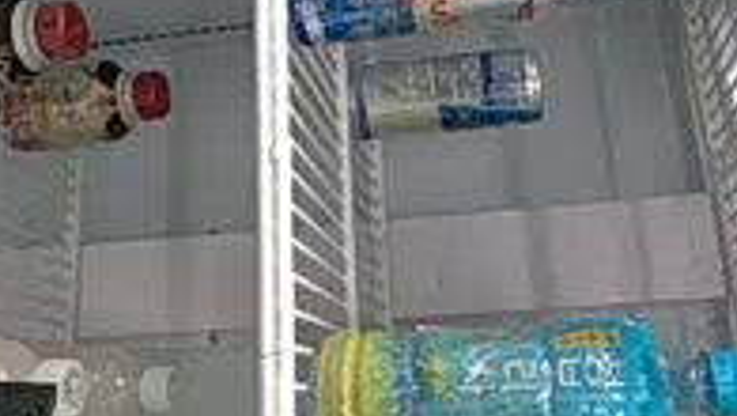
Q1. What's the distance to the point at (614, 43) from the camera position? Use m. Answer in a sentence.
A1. Its depth is about 0.720 m.

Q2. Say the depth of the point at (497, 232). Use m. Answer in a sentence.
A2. Its depth is about 0.686 m.

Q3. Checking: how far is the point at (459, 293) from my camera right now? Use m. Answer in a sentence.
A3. I'd estimate 0.679 m.

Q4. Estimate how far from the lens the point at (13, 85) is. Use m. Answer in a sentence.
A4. The camera is 0.499 m from the point at (13, 85).

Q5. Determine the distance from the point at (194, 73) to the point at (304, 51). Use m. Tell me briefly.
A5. roughly 0.327 m

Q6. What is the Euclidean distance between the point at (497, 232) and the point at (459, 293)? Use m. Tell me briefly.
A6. Roughly 0.059 m in a straight line.

